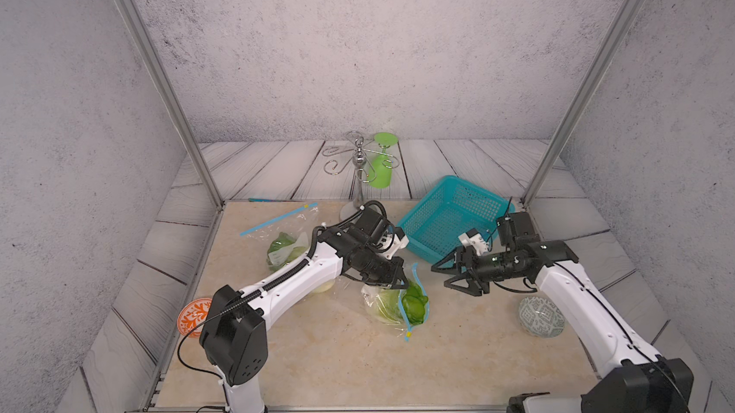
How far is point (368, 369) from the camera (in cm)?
84.6
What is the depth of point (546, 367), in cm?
84.9
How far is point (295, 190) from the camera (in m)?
1.244
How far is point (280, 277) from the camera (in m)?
0.508
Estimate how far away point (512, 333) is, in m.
0.900
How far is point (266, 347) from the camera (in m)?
0.489
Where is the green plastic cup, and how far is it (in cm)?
(381, 171), 109.3 cm
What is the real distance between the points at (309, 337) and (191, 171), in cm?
69.2
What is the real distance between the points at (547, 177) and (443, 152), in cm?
38.7
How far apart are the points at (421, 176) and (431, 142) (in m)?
0.145
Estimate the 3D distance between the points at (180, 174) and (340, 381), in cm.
77.2
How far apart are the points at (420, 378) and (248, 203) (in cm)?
85.0
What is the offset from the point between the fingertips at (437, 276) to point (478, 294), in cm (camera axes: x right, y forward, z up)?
7.9, -4.2, -3.3
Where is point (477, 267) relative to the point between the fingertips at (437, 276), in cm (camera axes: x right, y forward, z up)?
6.2, -8.0, 3.3
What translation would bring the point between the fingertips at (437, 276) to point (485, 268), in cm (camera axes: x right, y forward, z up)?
7.6, -8.9, 3.1
